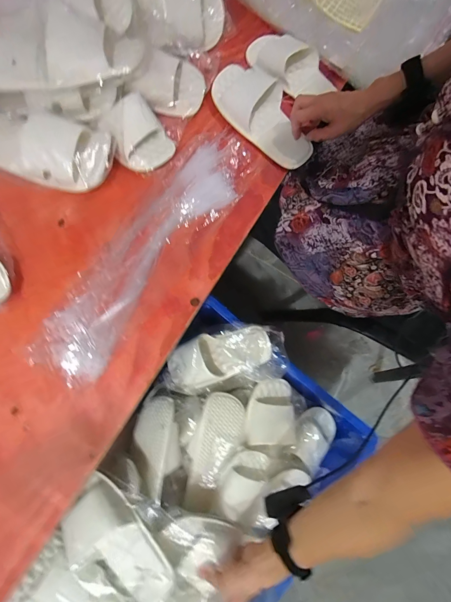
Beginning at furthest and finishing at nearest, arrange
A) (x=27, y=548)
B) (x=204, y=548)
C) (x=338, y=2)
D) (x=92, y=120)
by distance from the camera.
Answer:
(x=338, y=2) > (x=92, y=120) > (x=204, y=548) > (x=27, y=548)

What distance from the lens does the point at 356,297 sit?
0.468m

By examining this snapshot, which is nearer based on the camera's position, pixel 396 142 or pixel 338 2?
pixel 396 142

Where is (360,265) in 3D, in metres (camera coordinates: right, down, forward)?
(0.210, -0.054, 0.443)

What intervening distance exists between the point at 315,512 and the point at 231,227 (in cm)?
43.5

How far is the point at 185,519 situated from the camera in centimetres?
47.5

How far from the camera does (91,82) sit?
470 millimetres

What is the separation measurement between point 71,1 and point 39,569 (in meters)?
0.942

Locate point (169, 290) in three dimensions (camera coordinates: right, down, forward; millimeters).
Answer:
(-97, -18, 490)

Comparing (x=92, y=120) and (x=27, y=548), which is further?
(x=92, y=120)

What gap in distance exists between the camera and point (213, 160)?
533 mm

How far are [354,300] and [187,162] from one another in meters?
0.385

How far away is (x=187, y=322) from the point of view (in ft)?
1.591

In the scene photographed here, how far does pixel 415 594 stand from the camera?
0.932 meters

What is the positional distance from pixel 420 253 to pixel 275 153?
0.373m

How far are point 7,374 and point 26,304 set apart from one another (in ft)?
0.377

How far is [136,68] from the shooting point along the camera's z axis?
47.1 cm

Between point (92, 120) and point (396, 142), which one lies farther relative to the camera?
point (92, 120)

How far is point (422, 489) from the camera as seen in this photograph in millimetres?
228

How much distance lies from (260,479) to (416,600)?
898mm

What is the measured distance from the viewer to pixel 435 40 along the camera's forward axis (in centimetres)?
58.0

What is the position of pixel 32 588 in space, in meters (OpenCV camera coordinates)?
(-0.296, 0.441, 0.438)

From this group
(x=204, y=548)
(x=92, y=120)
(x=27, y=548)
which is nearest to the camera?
(x=27, y=548)
